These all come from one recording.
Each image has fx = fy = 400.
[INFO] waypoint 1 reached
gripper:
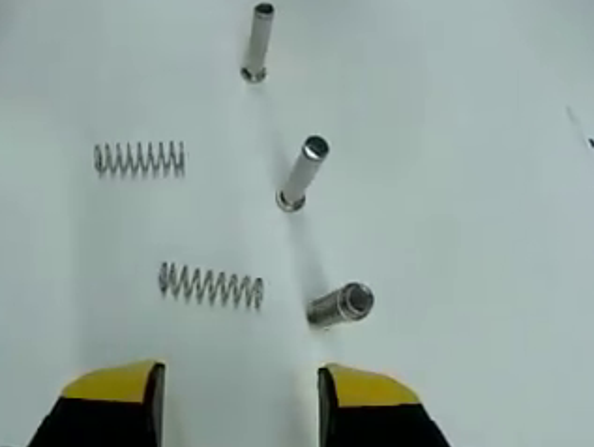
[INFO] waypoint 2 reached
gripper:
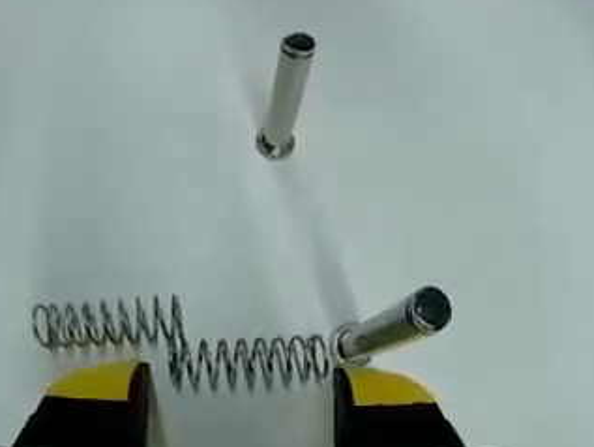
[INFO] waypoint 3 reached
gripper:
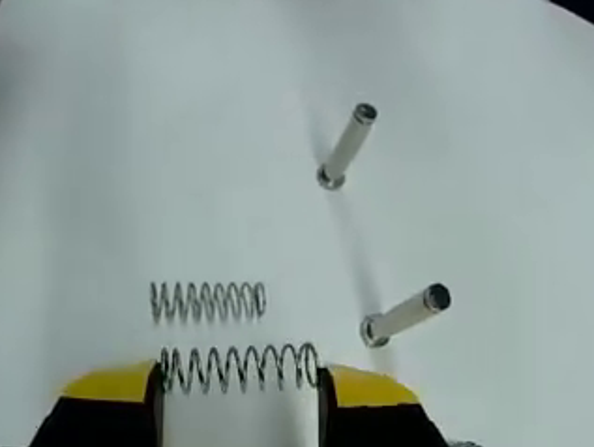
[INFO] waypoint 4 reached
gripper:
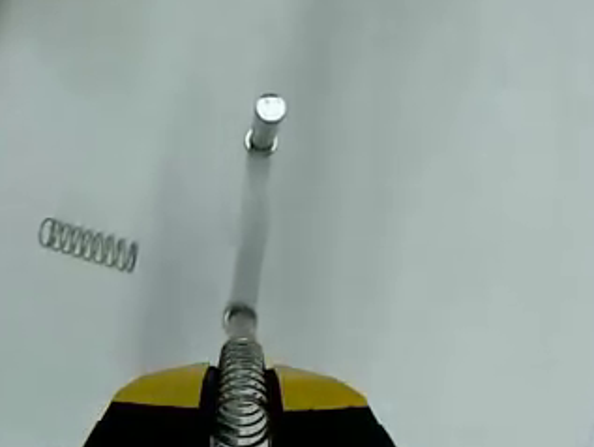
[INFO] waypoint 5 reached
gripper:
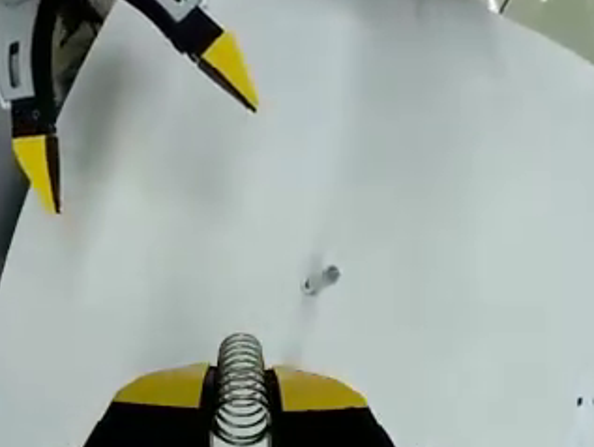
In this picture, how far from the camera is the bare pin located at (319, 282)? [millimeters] 257 mm
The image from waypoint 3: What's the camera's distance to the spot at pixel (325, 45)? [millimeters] 299 mm
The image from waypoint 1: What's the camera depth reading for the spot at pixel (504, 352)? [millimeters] 225 mm
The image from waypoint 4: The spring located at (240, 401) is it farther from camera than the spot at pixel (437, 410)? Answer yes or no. No
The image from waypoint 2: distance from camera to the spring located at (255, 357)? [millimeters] 133 mm
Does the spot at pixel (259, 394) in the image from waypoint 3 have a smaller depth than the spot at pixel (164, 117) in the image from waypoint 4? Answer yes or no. Yes
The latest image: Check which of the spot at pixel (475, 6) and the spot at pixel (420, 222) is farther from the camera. The spot at pixel (475, 6)
